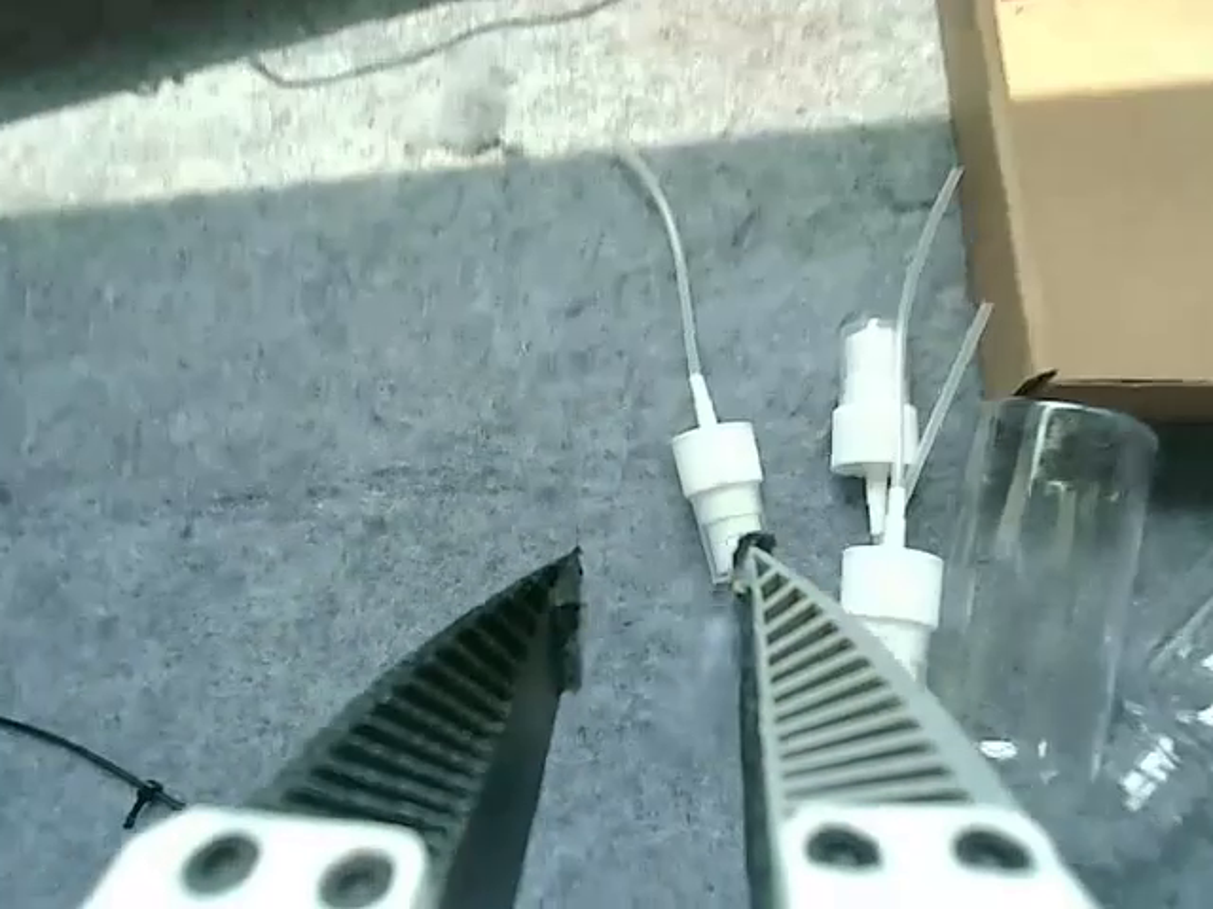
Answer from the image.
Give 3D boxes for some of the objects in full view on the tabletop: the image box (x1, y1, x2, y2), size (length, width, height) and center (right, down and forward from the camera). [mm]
- white spray pump nozzle: [673, 420, 764, 583]; [38, 21, 20]; [32, 13, 227] mm

